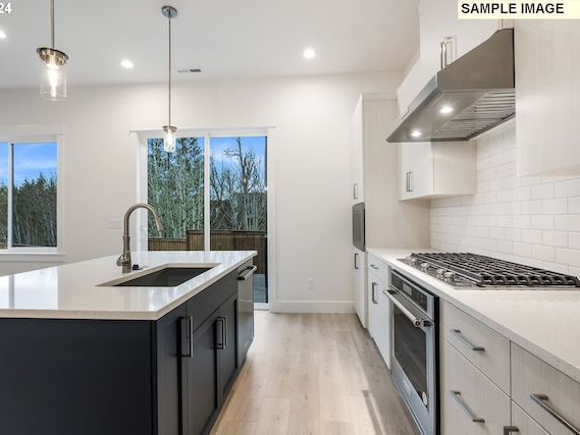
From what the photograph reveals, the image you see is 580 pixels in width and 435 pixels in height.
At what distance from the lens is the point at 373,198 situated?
124 inches

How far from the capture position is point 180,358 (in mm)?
1272

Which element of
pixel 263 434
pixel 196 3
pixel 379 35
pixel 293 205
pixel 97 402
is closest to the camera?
pixel 97 402

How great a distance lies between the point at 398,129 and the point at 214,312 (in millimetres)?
1625

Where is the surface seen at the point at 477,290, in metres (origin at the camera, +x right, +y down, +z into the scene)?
(0.75, 0.29, 1.24)

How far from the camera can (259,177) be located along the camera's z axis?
4174 millimetres

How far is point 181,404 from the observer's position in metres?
1.28

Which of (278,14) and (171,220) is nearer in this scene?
(278,14)

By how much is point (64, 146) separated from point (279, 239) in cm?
318

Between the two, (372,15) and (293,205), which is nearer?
(372,15)

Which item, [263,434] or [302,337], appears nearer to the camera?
[263,434]

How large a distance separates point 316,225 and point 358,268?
2.56 ft

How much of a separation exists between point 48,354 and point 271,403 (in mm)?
1362

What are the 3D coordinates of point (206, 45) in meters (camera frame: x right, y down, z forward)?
(-0.87, -1.79, 3.26)

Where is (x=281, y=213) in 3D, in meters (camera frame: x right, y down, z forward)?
(-0.10, -0.05, 3.97)

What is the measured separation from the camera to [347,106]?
12.8 feet

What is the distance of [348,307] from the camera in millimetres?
3872

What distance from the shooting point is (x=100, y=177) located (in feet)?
13.8

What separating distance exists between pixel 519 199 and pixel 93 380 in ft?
7.22

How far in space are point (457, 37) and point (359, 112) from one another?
1722 millimetres

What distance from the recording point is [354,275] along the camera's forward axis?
148 inches

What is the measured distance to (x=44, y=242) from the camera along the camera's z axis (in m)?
4.40

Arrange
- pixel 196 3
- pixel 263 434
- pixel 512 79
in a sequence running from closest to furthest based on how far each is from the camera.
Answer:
pixel 512 79 < pixel 263 434 < pixel 196 3
